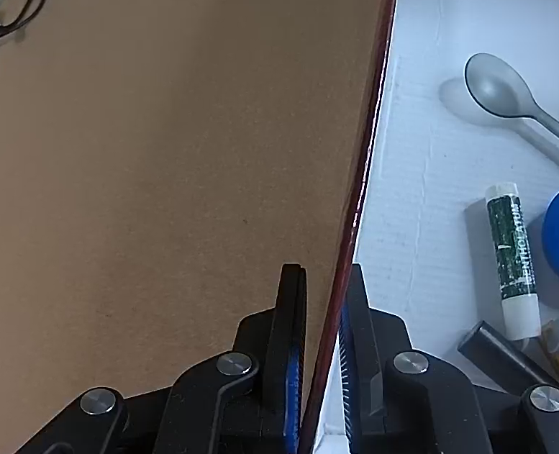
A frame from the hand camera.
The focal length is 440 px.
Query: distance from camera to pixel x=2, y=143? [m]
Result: 0.256
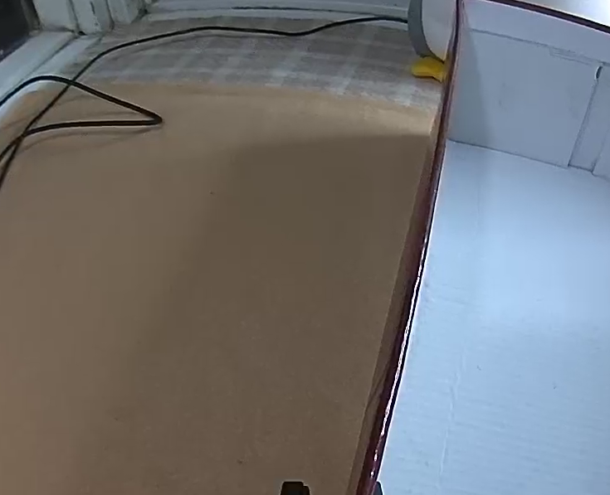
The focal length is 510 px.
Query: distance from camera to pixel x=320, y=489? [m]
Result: 0.174
